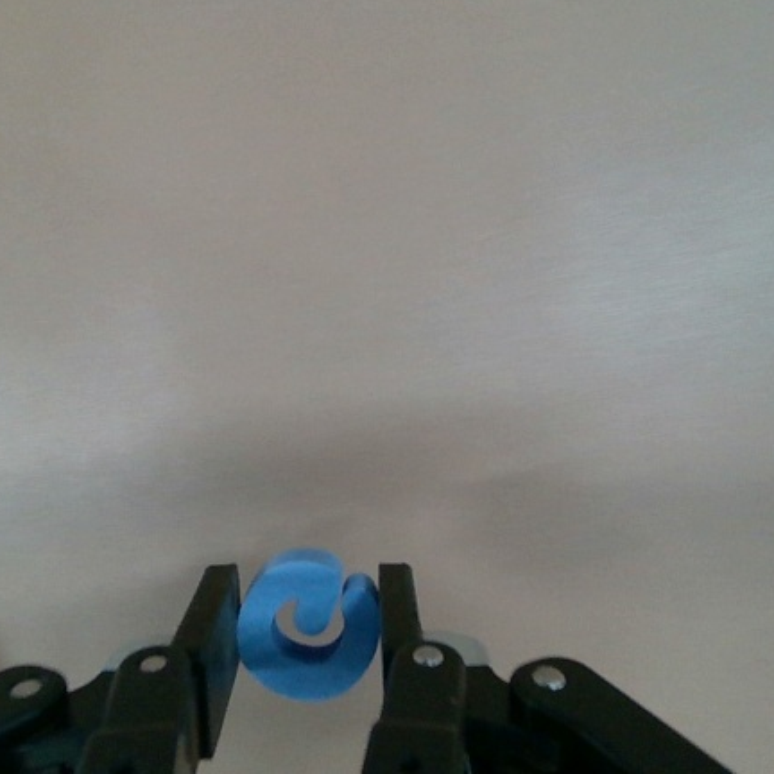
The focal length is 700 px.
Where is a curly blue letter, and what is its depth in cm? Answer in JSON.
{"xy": [296, 660], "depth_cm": 14.2}
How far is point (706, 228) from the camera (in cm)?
22.1
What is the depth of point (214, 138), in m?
0.251
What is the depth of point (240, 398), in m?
0.245
